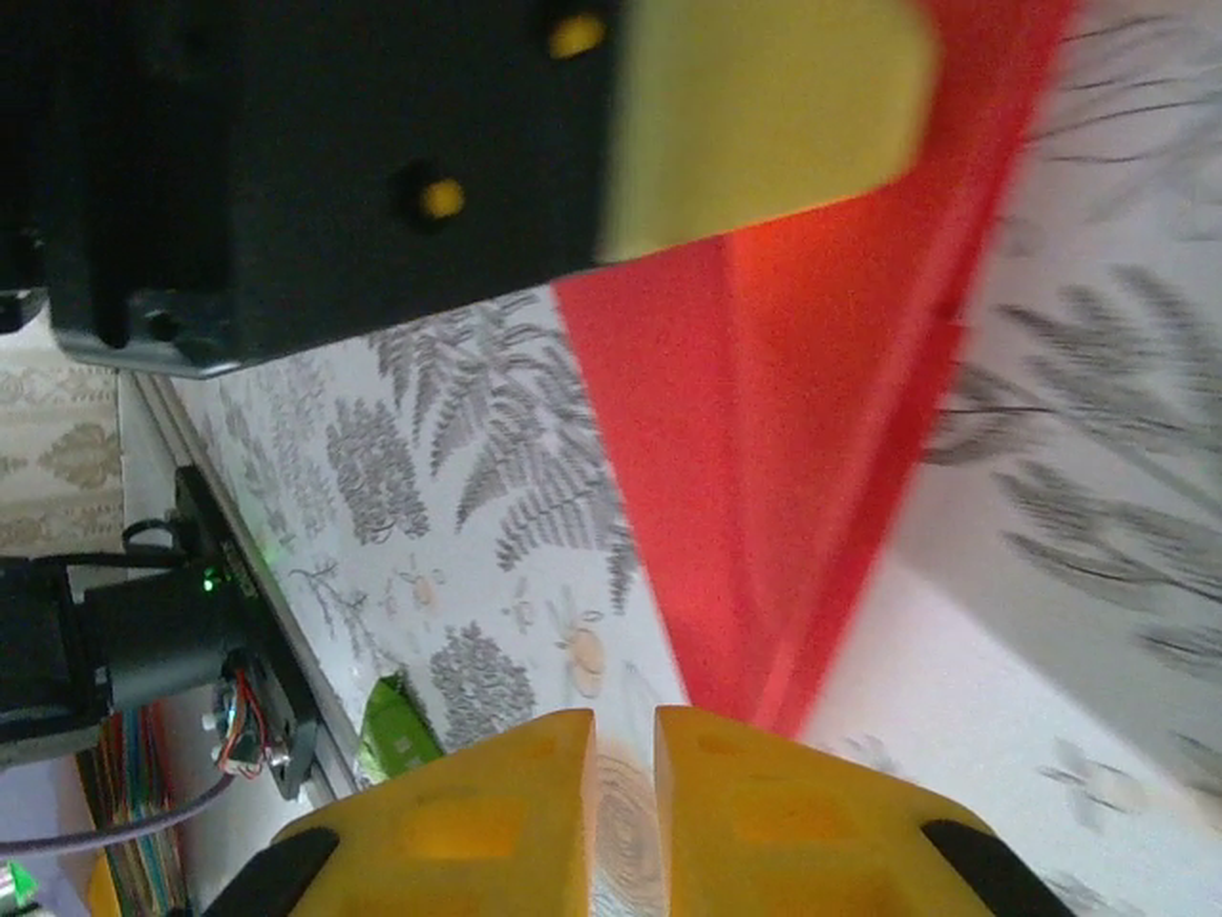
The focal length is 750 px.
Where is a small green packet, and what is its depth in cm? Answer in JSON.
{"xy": [396, 736], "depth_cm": 24.3}
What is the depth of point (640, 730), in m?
0.164
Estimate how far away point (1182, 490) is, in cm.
8.4
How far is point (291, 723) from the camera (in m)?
0.335
